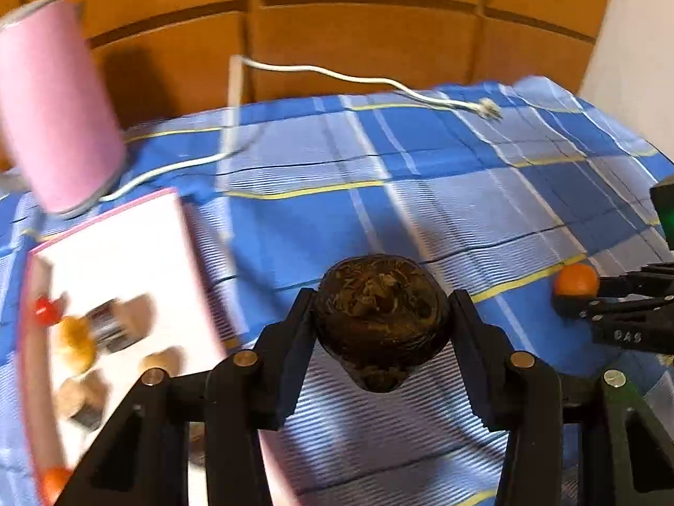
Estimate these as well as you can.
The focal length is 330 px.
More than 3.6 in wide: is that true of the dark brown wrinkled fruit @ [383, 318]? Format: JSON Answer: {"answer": false}
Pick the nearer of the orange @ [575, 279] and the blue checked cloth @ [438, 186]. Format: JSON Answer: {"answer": "orange"}
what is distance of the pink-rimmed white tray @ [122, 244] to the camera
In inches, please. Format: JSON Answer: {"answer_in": 9.1}
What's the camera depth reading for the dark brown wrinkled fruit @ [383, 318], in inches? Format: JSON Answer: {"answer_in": 3.8}
